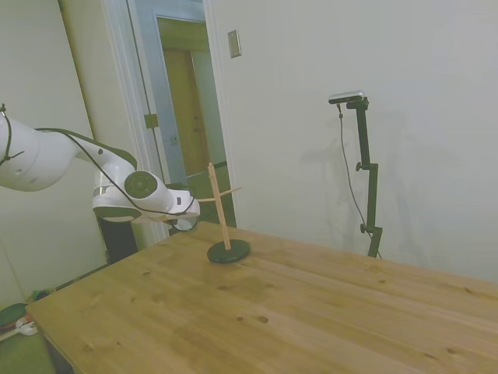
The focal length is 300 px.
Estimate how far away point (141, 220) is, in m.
0.885
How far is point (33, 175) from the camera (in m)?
0.514
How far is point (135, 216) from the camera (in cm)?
74.0
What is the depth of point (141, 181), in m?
0.694
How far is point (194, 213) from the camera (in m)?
0.869
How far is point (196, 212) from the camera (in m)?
0.872
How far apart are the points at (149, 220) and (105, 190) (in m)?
0.205
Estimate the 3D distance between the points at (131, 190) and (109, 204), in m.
0.074
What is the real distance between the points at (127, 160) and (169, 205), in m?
0.152
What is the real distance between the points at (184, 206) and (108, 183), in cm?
20.0
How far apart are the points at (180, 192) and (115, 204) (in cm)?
18.2
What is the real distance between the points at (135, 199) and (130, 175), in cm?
5.7
